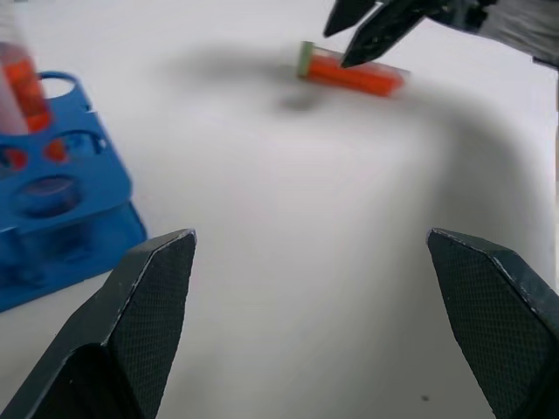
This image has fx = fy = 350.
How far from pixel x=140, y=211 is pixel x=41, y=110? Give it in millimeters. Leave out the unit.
71
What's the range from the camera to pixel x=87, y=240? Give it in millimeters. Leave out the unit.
178
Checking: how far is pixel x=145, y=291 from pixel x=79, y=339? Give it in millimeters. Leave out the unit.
15
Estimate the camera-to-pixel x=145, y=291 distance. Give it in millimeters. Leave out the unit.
68
